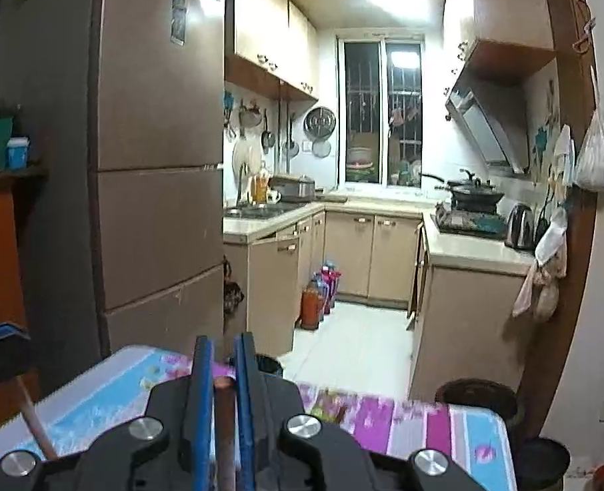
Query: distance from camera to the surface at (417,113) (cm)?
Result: I'd say 341.6 cm.
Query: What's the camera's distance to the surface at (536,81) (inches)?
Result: That's 66.5 in.
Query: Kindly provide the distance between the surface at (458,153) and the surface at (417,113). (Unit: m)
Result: The distance is about 0.550 m.
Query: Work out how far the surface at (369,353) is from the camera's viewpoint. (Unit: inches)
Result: Roughly 96.1 in.
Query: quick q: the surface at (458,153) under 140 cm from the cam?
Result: no
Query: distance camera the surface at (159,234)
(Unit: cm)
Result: 108.3 cm from the camera.
